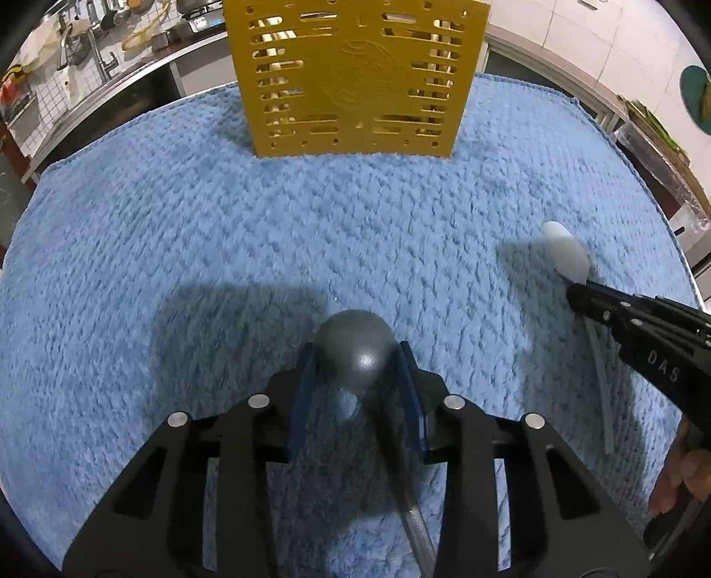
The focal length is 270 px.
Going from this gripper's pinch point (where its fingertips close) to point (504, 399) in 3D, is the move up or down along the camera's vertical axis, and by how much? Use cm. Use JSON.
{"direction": "down", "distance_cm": 2.4}

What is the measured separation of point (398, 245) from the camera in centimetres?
15.3

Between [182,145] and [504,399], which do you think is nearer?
[504,399]

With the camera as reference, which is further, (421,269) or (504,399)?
(421,269)

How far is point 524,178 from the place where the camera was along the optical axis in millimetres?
188

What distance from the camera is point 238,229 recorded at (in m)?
0.154

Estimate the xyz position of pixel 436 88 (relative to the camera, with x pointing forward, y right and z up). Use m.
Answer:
(0.138, 0.052, 0.125)

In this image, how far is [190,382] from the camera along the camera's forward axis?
0.373 ft

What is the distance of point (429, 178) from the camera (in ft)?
0.583

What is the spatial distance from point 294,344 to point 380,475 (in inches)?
2.89

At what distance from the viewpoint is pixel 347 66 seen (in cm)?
12.5

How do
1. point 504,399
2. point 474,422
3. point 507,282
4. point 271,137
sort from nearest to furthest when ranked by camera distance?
point 474,422 → point 504,399 → point 507,282 → point 271,137

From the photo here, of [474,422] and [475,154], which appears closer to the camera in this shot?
[474,422]

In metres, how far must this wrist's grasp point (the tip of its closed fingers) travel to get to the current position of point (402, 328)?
0.027

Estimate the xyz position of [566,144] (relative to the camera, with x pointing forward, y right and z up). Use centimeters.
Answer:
(23.2, 26.3, 17.3)

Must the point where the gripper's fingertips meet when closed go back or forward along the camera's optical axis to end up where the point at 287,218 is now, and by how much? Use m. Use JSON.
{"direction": "forward", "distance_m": 0.027}

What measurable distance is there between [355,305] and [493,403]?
86 millimetres

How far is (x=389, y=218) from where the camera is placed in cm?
16.1

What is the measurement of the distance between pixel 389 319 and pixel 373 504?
91 millimetres

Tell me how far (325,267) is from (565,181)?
0.242 m

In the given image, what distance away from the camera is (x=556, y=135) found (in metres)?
0.239

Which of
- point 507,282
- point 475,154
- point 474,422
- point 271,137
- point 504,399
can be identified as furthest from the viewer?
point 475,154

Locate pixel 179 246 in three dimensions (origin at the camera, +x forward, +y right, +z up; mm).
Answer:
(148, -112, 24)

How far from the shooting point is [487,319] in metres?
0.134

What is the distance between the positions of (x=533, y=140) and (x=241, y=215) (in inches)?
11.60

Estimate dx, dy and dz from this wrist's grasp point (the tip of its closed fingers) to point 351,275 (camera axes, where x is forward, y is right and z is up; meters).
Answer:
(0.012, -0.002, 0.039)

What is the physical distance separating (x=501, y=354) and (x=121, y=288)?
0.234 meters
